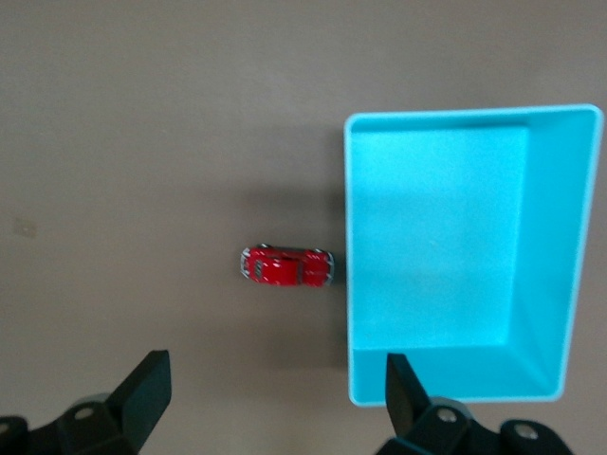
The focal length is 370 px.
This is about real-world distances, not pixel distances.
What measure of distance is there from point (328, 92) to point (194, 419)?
48.8 centimetres

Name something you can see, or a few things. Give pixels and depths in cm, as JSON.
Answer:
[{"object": "toy", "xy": [286, 264], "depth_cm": 43.1}]

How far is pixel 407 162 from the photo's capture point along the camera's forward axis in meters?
0.45

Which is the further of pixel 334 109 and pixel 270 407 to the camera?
pixel 270 407

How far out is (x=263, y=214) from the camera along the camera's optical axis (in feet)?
1.52

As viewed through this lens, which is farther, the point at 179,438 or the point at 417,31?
the point at 179,438

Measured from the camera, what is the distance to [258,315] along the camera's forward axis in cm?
49.4

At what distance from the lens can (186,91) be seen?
1.406 feet

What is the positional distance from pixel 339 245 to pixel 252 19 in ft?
0.93

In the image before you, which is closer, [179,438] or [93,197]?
[93,197]

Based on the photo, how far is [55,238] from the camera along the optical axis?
1.541ft

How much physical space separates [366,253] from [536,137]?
241 millimetres

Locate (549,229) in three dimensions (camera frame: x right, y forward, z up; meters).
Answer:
(0.276, 0.411, -0.001)

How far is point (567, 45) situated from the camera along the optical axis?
0.41 meters

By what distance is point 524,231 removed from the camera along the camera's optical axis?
0.46 m

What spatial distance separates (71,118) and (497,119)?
1.609ft

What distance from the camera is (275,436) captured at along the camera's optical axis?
0.54m

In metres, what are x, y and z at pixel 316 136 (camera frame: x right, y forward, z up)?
(0.012, 0.440, 0.110)
